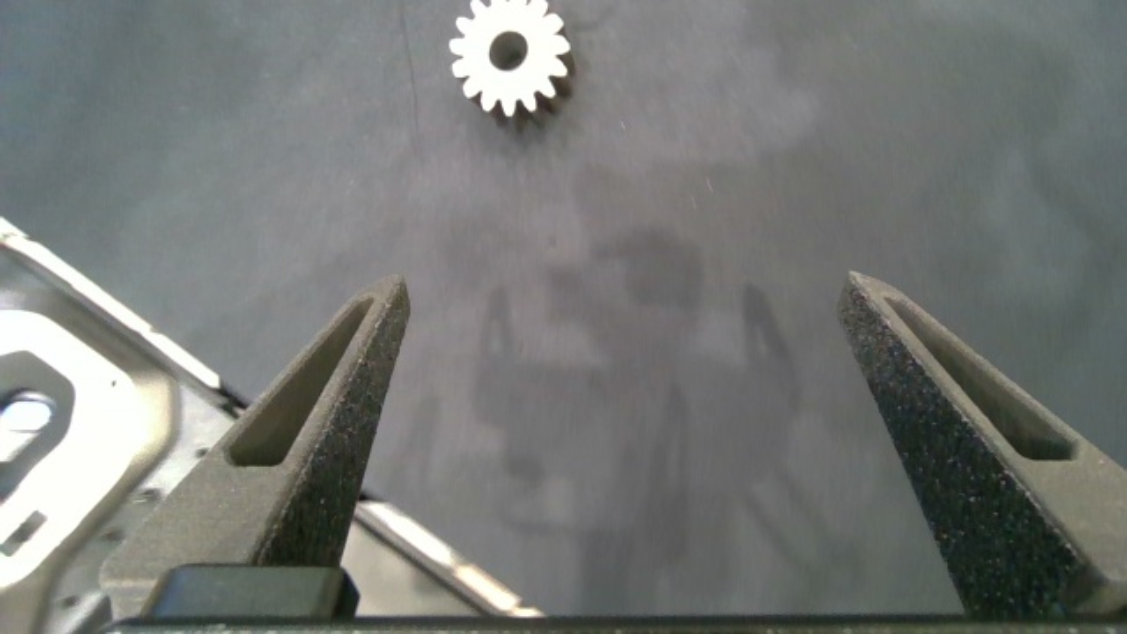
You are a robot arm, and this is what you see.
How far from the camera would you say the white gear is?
21.2 cm.
